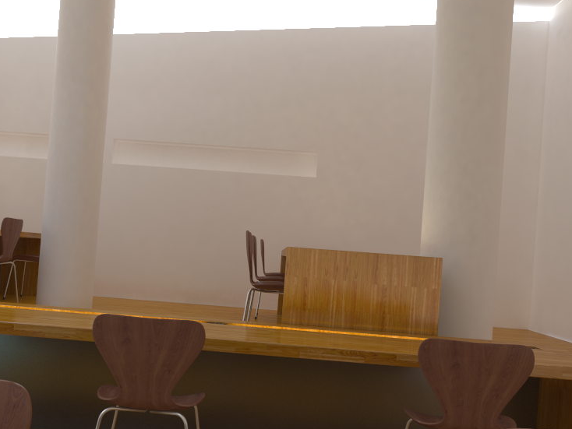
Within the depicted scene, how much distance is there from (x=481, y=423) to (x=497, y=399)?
99 mm

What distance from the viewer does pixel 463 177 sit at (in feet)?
12.7

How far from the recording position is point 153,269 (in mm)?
7023

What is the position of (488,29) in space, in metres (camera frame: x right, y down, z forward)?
(1.11, -1.02, 3.92)

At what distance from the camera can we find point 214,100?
7.13m

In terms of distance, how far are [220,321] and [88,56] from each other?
2.90 metres

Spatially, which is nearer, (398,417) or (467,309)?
(398,417)

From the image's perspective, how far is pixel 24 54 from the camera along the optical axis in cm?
713

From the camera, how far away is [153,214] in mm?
7054

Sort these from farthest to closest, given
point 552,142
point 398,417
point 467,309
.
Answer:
point 552,142
point 467,309
point 398,417

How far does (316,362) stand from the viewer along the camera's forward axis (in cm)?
332

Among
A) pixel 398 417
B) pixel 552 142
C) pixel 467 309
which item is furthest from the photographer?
pixel 552 142

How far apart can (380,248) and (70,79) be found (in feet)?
11.4

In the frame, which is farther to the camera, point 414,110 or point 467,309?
point 414,110

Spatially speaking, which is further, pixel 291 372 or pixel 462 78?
pixel 462 78

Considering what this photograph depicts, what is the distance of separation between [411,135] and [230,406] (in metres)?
4.48

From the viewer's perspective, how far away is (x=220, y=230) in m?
7.06

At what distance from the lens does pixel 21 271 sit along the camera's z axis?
21.3ft

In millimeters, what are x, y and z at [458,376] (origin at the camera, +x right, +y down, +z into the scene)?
(584, 550, 2364)

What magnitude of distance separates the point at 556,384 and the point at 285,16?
17.0ft

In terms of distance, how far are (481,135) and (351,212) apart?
326 cm

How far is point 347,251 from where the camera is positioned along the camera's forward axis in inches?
134

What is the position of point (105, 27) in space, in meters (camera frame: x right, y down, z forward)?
(-1.40, -1.45, 5.34)
